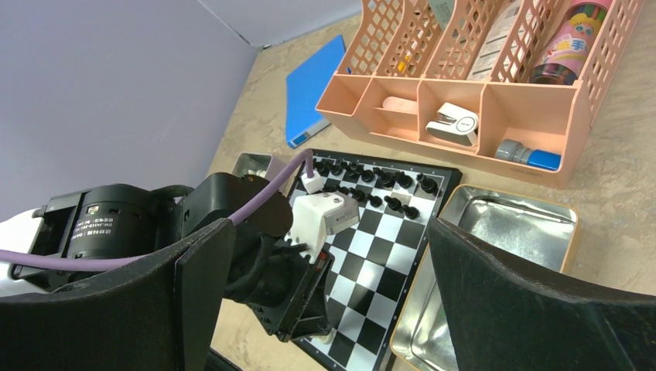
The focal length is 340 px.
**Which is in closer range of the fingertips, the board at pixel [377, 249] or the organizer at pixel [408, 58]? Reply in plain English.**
Checking the board against the organizer, the one nearer my gripper is the board.

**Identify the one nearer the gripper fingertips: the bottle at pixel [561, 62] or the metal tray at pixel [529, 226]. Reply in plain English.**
When the bottle at pixel [561, 62] and the metal tray at pixel [529, 226] are compared by distance to the fingertips, the closer is the metal tray.

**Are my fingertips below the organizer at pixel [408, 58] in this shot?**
Yes.

